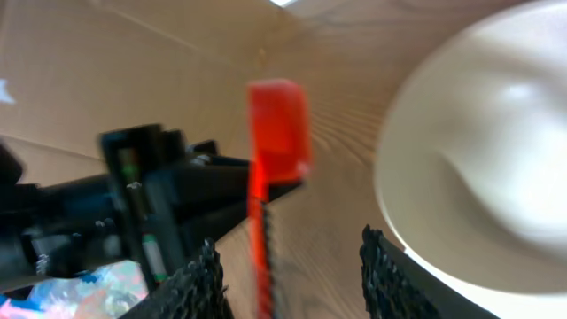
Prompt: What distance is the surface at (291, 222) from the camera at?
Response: 495 millimeters

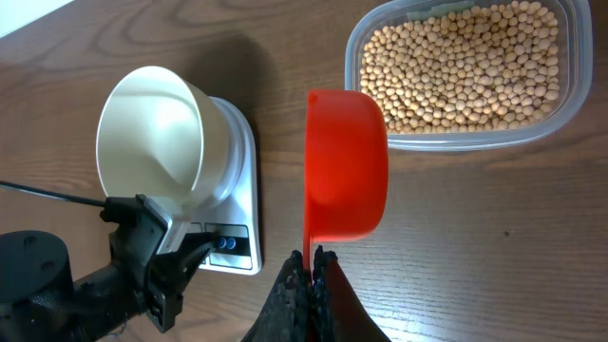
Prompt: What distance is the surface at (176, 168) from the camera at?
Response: 392 millimeters

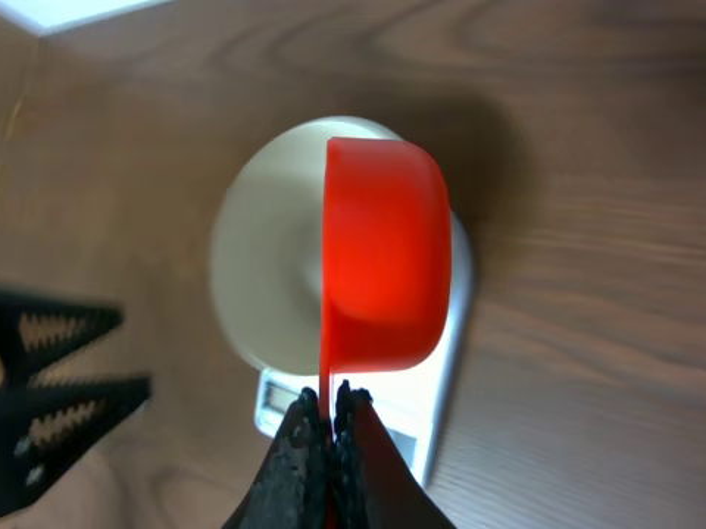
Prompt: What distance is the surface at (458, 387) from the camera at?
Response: 340 millimeters

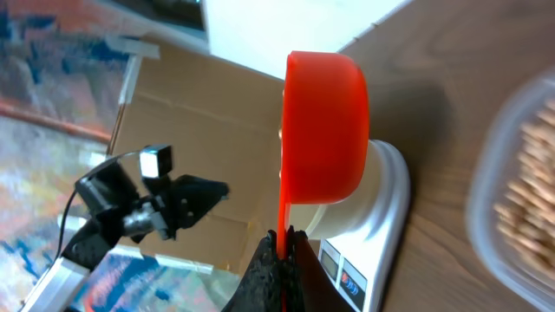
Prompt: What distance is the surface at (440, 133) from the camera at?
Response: 300 millimeters

